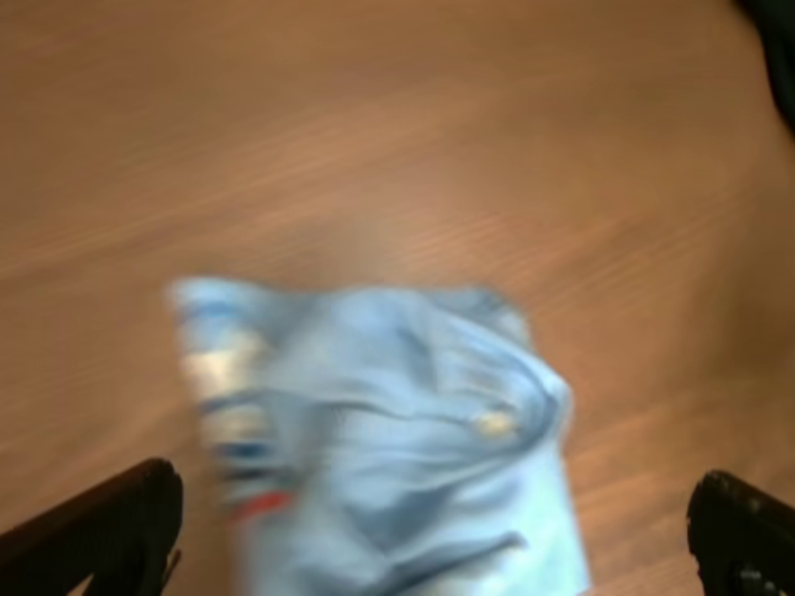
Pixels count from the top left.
Query: Determine the left-right offset of the light blue T-shirt at [383, 403] from the fingertips.
A) left 2.7 cm
B) right 2.7 cm
Result: A
Query: Camera distance of the light blue T-shirt at [383, 403]?
A) 12.9 cm
B) 26.7 cm
Result: B
